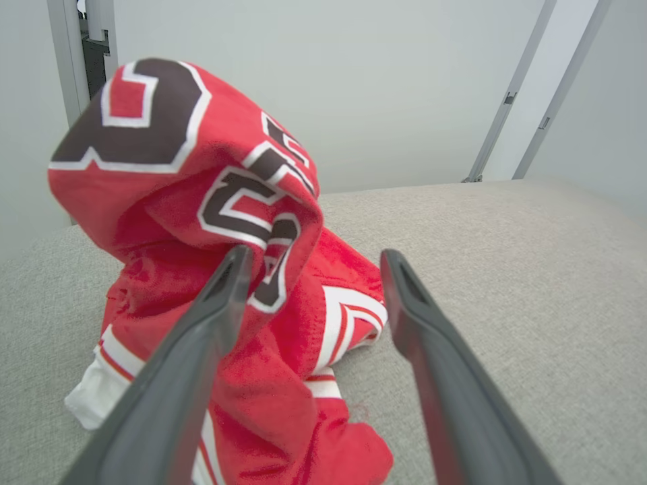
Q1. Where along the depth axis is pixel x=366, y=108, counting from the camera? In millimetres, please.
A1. about 781 millimetres

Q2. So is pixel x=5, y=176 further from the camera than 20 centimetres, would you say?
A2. yes

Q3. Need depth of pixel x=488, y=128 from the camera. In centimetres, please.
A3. about 111.0 centimetres

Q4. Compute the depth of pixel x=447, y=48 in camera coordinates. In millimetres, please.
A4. about 802 millimetres

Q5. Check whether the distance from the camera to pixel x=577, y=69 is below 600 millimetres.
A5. no

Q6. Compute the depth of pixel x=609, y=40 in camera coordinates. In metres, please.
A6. about 0.717 metres

